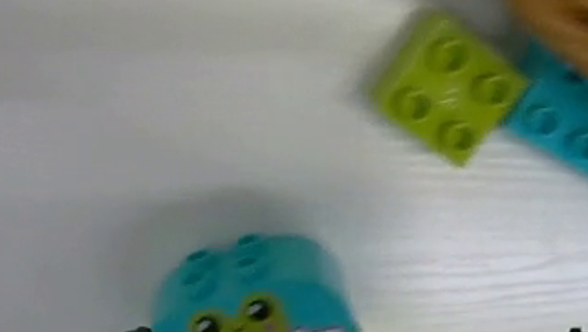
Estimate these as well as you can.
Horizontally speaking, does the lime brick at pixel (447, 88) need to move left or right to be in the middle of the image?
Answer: left
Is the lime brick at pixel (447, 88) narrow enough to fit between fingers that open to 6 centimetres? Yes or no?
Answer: yes
